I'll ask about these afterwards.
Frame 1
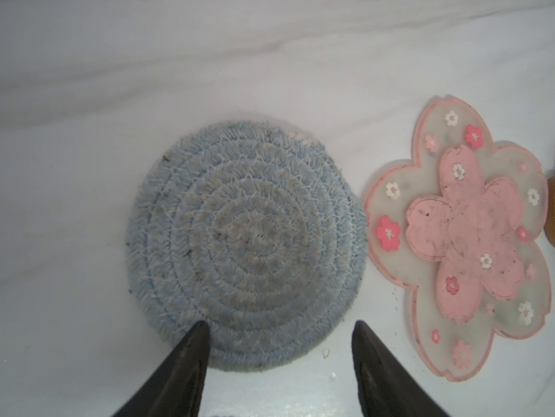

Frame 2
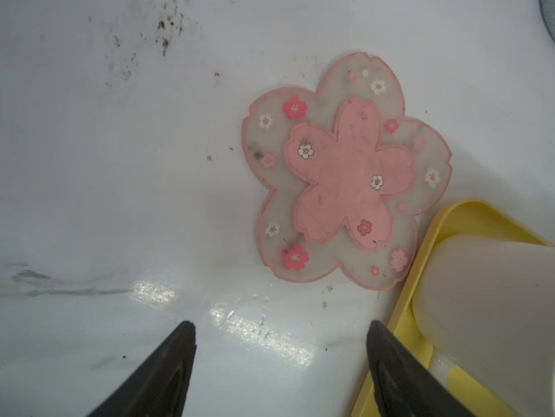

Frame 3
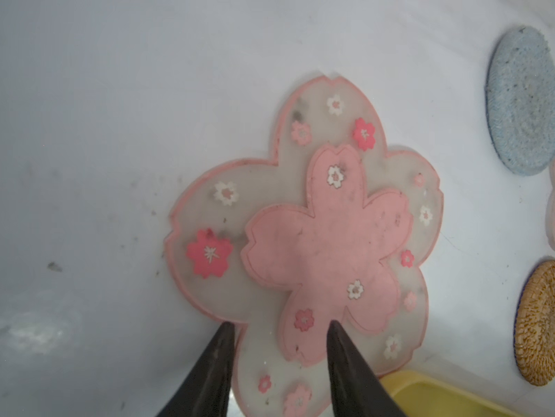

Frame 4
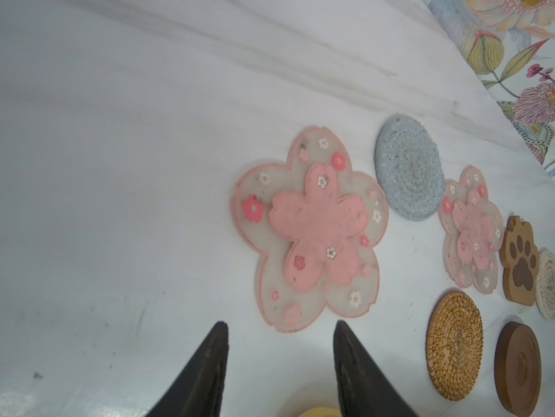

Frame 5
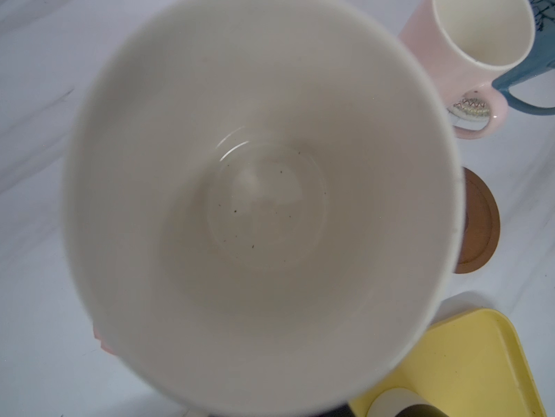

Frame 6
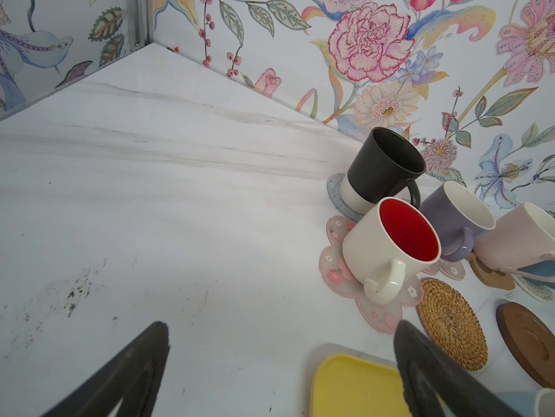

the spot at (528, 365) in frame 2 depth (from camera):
0.100 meters
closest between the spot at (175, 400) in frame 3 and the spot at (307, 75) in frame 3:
the spot at (175, 400) in frame 3
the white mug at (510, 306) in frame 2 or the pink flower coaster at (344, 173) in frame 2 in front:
the white mug
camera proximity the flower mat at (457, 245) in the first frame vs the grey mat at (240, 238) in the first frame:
the grey mat
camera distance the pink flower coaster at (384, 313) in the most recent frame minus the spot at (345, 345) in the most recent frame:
0.038 meters
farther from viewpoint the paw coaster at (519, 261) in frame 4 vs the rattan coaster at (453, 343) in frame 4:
the paw coaster
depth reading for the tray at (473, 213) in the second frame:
0.173 meters
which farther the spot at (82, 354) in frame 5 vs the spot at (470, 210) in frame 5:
the spot at (470, 210) in frame 5
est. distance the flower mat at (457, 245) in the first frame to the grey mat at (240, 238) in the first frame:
0.133 meters
